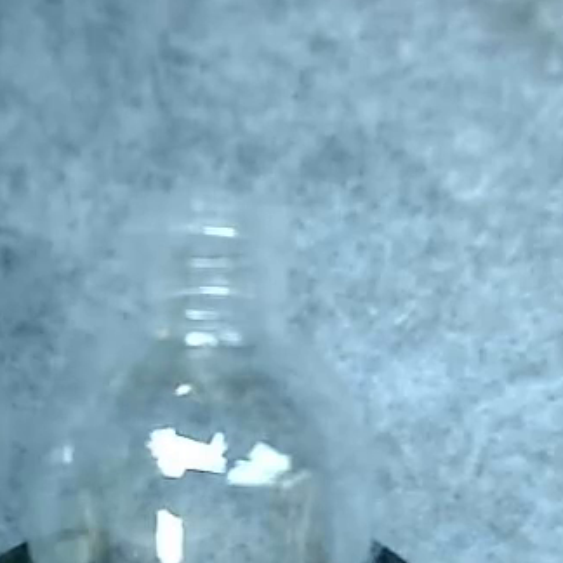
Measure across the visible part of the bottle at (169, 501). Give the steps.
Physical span ≈ 4.3 cm
Opposite edges: (40, 501), (346, 501)
Span in pixels = 346 - 40 = 306 px
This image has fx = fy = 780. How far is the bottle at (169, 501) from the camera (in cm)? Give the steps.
Distance = focal length · physical span / span in pixels = 780 · 4.3 / 306 = 11.0 cm
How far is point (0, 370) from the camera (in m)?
0.110
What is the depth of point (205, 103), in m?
0.098
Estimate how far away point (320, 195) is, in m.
0.102
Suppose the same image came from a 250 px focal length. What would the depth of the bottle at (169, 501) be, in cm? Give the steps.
Distance = focal length · physical span / span in pixels = 250 · 4.3 / 306 = 3.5 cm
